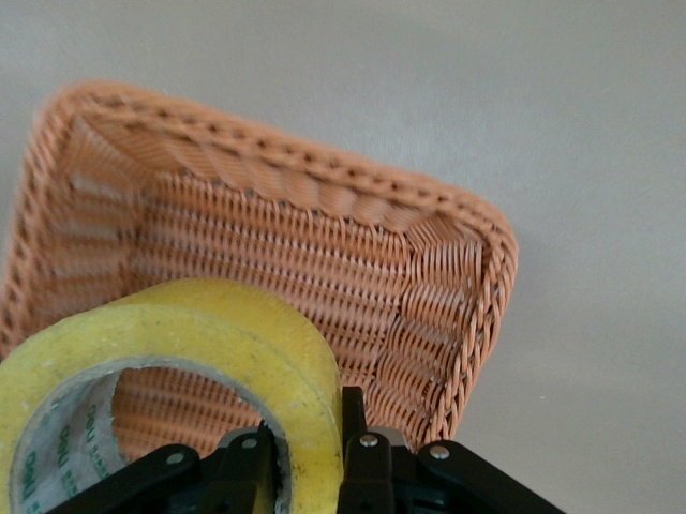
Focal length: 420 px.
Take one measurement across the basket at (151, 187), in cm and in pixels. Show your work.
Actual span ≈ 24.0 cm
Edges: (16, 210), (501, 317)
Span in pixels = √((501 - 16)² + (317 - 210)²) = 497 px
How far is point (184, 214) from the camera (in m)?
0.252
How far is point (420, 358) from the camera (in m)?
0.240
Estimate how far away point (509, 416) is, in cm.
28.8
